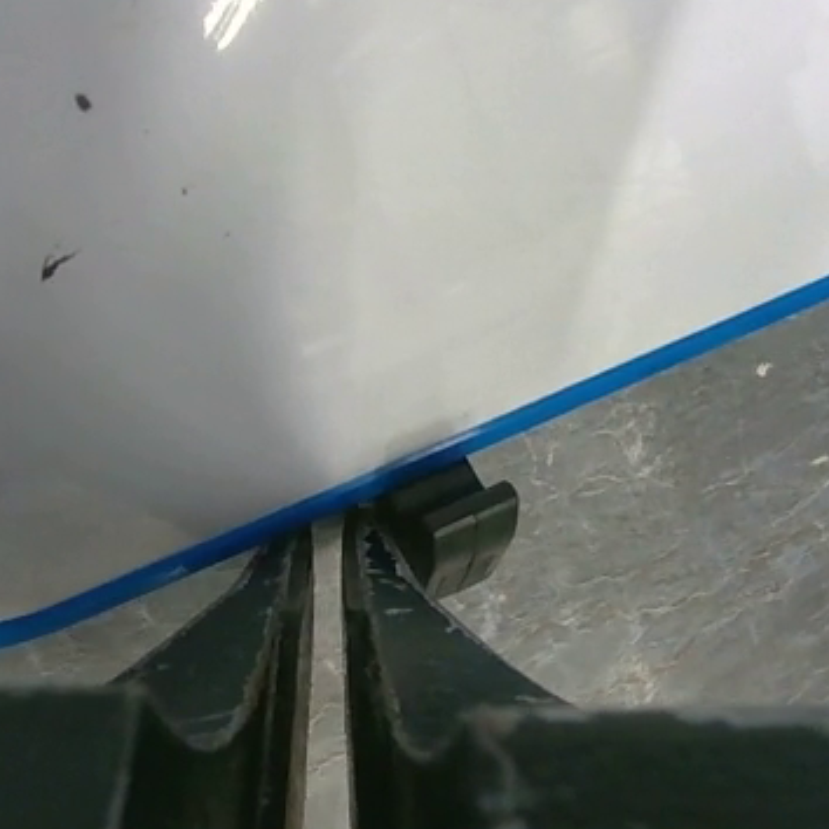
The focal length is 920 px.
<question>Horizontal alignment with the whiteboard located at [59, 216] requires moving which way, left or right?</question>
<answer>left</answer>
